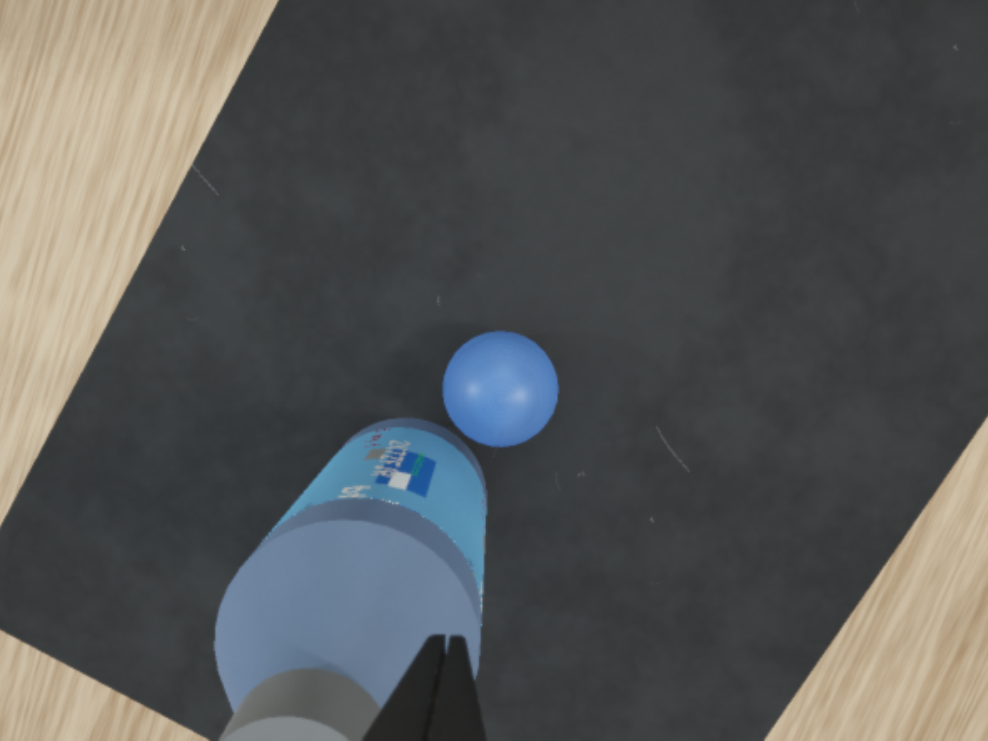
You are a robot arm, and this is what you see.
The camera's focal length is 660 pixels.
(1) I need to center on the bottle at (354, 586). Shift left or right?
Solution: left
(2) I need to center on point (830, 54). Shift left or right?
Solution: right
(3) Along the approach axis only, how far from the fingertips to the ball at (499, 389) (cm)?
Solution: 11.3cm
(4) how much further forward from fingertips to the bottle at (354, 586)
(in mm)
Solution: 38mm
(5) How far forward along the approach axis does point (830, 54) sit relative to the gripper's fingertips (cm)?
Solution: 15.8cm
